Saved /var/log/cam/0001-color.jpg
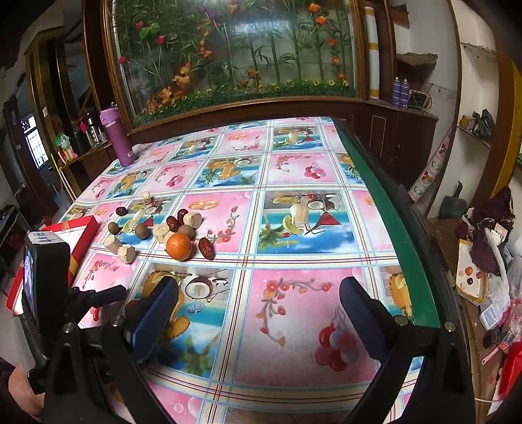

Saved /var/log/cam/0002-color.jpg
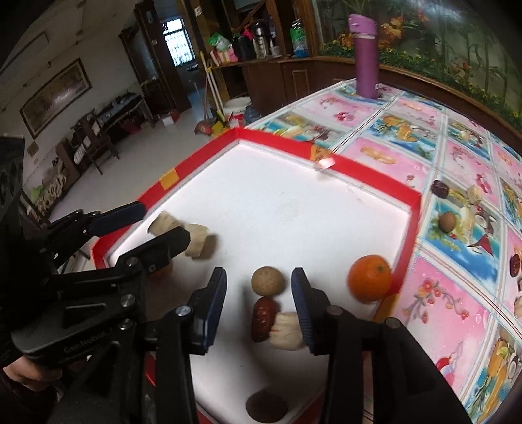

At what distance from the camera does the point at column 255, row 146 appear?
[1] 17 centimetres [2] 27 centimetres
2
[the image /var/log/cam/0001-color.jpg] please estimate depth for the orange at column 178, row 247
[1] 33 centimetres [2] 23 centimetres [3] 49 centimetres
2
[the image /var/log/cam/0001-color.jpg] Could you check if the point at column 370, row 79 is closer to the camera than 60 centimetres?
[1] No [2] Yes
1
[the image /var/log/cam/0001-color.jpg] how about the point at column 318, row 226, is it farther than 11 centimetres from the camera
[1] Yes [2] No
1
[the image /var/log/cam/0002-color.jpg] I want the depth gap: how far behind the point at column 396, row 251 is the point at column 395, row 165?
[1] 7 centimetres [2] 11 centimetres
1
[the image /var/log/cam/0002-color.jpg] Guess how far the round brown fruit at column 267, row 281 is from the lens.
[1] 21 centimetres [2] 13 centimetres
2
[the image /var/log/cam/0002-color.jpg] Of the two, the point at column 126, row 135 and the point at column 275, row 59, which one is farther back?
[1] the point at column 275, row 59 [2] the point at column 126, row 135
2
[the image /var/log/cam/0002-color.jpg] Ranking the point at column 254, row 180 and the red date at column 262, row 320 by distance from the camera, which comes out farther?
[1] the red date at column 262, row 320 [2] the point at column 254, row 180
2
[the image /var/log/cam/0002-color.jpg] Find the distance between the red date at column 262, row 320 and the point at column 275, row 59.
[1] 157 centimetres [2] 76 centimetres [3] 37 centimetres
1
